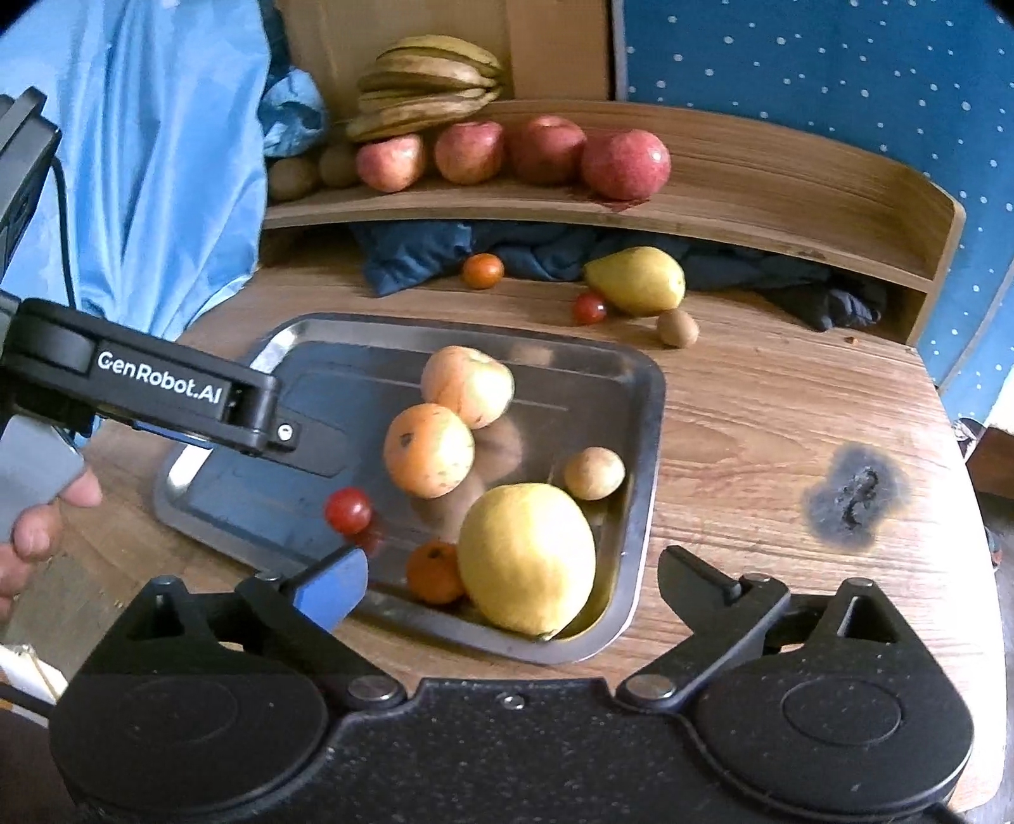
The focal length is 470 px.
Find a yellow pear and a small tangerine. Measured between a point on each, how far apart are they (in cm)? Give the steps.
Yellow pear: at (526, 558), depth ~ 17.1 cm
Small tangerine: at (435, 571), depth ~ 19.7 cm
Difference in the image plane ~ 4.1 cm
Depth difference = 19.7 - 17.1 = 2.6 cm
Distance = sqrt(difference in the image plane**2 + depth difference**2) = sqrt(4.1**2 + 2.6**2) = 4.9 cm
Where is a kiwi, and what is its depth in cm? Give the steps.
Position in the image: (594, 473)
Edges: (576, 453), (609, 495)
Span in the image = sqrt((609 - 576)**2 + (495 - 453)**2) = 53 px
Real span ~ 2.7 cm
Distance from the camera = focal length * real span / span in the image = 470 * 2.7 / 53 = 23.9 cm
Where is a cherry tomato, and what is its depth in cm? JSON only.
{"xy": [347, 511], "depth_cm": 22.6}
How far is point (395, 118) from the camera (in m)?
0.327
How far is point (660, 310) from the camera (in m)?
0.314
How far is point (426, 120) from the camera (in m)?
0.332
